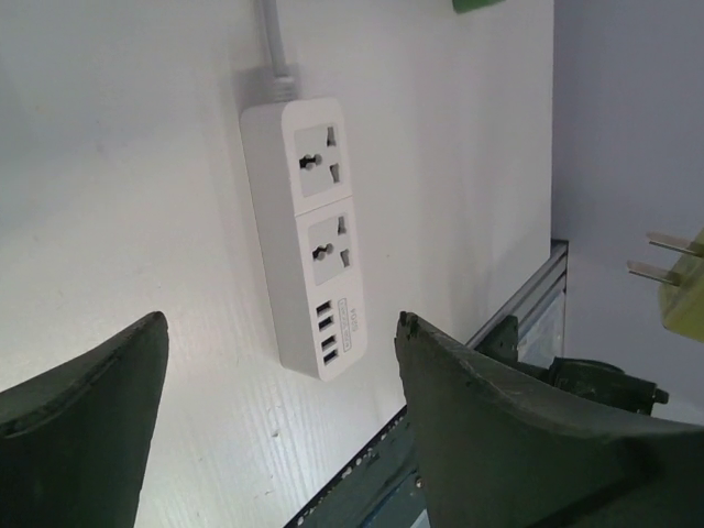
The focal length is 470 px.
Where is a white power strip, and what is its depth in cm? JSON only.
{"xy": [292, 131], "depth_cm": 23.2}
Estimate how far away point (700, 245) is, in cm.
14.8
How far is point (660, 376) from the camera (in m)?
0.66
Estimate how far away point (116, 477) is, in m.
0.10
